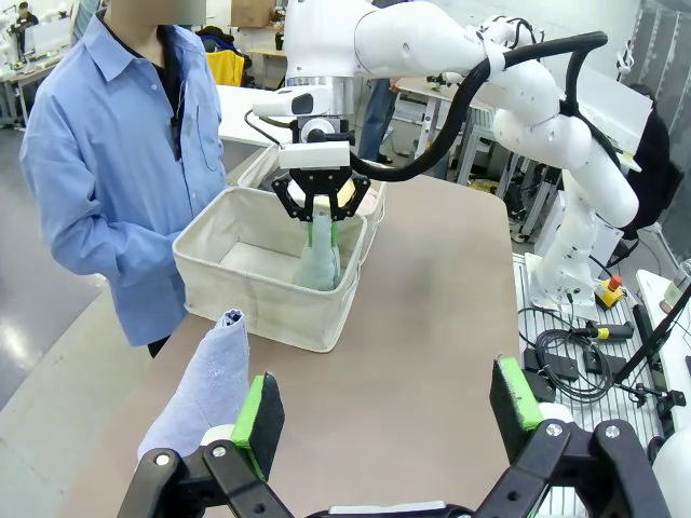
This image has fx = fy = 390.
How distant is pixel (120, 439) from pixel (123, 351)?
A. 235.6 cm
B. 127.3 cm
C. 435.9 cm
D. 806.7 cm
B
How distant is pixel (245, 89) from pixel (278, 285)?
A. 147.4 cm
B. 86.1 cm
A
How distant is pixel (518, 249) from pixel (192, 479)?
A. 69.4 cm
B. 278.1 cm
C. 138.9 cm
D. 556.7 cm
B
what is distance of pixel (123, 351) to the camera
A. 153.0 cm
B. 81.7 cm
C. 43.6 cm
A
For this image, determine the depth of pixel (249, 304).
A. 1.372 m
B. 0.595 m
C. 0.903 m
B
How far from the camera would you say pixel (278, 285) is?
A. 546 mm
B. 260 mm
A
